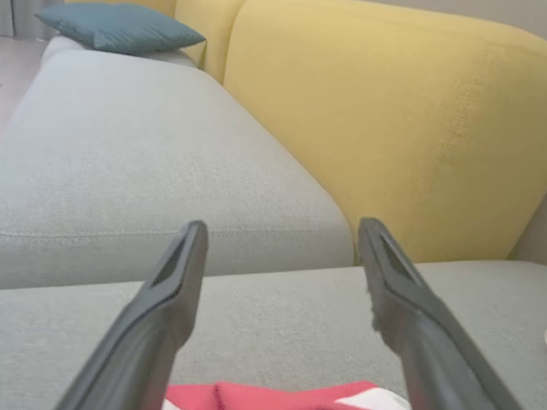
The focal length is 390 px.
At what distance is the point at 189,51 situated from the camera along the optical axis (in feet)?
5.76

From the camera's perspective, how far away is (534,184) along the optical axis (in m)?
0.63

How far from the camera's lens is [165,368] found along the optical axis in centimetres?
7.5

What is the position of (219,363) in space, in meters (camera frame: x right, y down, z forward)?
(-0.039, 0.117, 0.286)

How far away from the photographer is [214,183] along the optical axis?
1.949ft

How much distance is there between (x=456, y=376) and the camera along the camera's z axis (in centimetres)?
6.2

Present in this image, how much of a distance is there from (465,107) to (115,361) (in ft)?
1.88

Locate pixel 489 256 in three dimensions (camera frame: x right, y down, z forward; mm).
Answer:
(394, 95, 695)

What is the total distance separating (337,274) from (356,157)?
0.992 feet

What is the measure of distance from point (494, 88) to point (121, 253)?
1.768 feet

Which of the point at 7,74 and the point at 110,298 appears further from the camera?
the point at 7,74

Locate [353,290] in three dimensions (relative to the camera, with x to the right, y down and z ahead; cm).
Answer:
(8.5, 9.1, 40.9)

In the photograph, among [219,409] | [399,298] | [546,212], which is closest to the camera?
[399,298]

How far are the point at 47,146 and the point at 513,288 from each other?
2.246 ft

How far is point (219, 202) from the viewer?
56.0cm

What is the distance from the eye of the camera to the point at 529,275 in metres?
0.55

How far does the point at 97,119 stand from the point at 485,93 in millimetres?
637

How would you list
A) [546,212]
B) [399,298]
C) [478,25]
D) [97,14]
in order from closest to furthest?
[399,298] → [478,25] → [546,212] → [97,14]

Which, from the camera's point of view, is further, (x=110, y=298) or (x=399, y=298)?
(x=110, y=298)

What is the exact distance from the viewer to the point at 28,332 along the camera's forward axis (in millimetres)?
284

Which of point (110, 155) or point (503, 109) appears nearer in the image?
point (503, 109)

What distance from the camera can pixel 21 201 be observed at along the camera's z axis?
1.542ft

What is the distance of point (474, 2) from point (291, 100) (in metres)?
0.46
